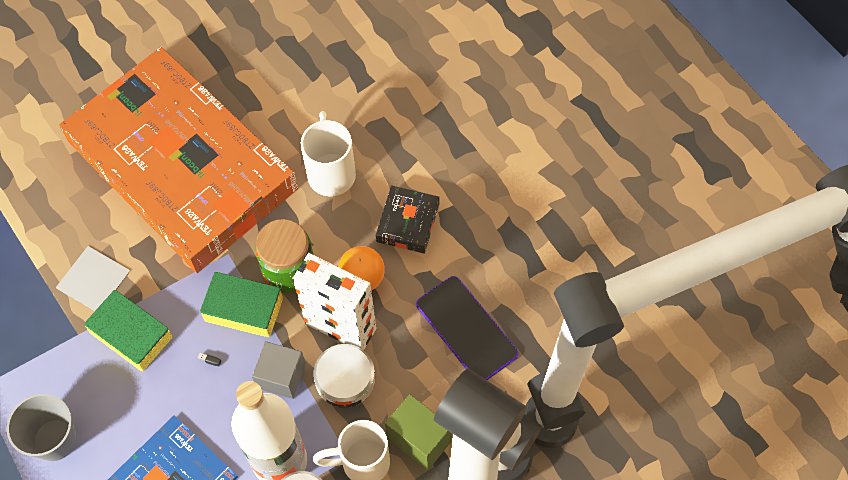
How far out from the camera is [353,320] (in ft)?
5.473

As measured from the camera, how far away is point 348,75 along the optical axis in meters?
1.976

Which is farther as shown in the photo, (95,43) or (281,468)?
(95,43)

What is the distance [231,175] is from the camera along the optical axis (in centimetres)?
184.1

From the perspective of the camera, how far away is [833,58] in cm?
293.6

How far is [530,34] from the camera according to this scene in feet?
6.574

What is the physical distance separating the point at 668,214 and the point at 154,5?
896 millimetres

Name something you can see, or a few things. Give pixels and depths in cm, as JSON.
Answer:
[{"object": "bottle", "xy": [267, 433], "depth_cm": 151.1}]

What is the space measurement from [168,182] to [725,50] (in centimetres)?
160.1

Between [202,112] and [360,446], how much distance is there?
1.855 feet

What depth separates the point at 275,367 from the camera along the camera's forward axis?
1.714 metres

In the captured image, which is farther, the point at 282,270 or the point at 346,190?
the point at 346,190

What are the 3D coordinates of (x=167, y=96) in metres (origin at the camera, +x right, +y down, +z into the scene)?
(-0.392, -0.219, 1.900)

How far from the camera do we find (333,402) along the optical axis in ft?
5.669

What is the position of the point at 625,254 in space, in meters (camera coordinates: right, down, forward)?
(0.298, 0.021, 1.839)

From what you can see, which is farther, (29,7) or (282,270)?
(29,7)

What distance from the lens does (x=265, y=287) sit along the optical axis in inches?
70.16

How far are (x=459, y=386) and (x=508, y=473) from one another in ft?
1.264
